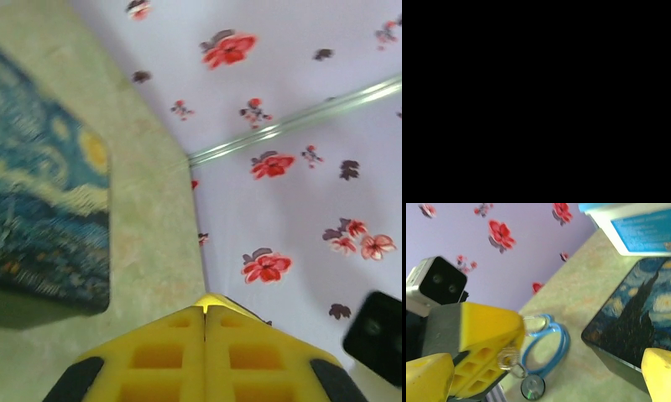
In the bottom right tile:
Input: Find the depth of the stethoscope near <549, 346>. In inches, please.
Output: about 17.5in
Input: The padlock near <508, 357>, relative to the gripper: left side or right side?
Output: left
Input: Is the gripper going to be short of the padlock near <508, 357> even after moving 0.6in in the direction it points?
Output: yes
